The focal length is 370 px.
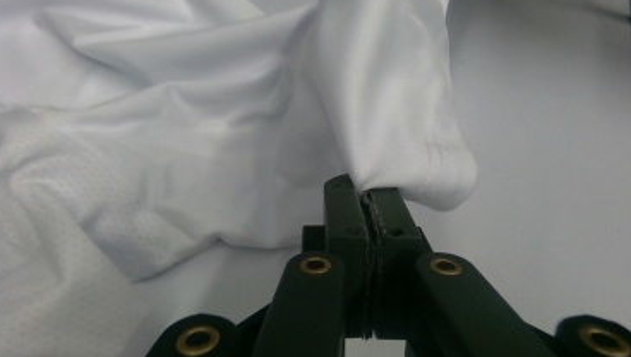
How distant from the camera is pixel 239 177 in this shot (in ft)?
0.51

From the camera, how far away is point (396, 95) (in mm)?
117

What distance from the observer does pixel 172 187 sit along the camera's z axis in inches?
5.57

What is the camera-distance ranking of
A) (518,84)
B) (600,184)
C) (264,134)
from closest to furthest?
(264,134)
(600,184)
(518,84)

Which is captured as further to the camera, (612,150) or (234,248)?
(612,150)

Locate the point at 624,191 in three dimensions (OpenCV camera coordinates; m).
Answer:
(0.165, 0.007, 0.192)

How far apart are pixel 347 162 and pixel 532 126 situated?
0.15 meters

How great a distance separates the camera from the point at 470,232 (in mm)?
167

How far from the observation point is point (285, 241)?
13.6 centimetres

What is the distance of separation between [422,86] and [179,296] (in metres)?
0.11

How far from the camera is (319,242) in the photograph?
85 mm

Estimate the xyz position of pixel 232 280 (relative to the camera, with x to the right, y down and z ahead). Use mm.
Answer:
(-31, 38, 139)

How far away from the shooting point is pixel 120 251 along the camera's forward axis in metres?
0.11

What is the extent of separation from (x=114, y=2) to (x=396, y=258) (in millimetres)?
206

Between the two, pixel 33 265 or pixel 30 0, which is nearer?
pixel 33 265

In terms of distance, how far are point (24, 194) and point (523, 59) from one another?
26.5 cm

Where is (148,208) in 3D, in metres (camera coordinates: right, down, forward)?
(-0.057, 0.010, 0.127)

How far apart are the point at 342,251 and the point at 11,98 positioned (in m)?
0.17

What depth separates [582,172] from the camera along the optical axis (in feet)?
0.64

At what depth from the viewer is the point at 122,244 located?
0.376 feet

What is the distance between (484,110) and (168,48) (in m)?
0.17

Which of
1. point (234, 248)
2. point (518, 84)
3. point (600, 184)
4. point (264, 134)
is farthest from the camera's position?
point (518, 84)
